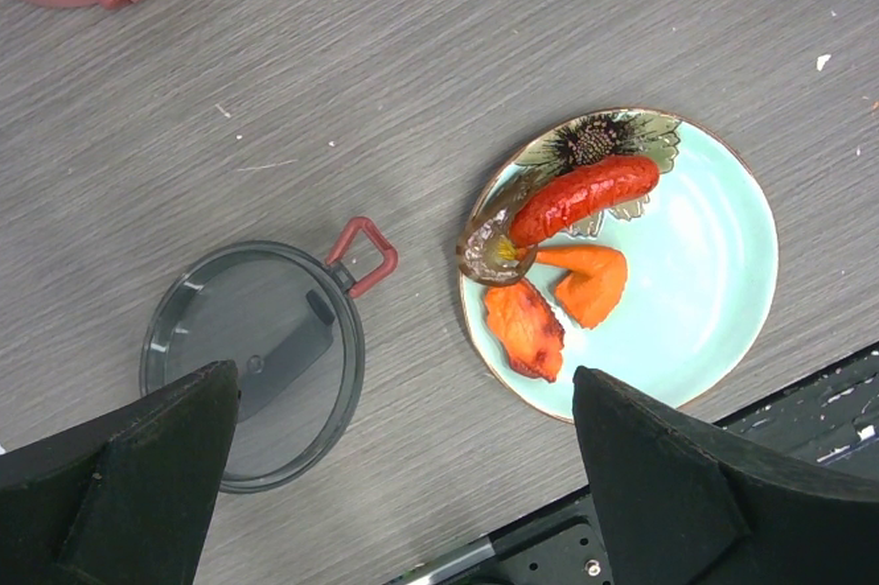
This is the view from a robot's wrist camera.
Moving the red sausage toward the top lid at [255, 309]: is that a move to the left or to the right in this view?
Left
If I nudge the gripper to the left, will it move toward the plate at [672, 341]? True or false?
False
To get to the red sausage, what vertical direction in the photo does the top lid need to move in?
Up
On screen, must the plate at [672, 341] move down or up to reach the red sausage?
Up
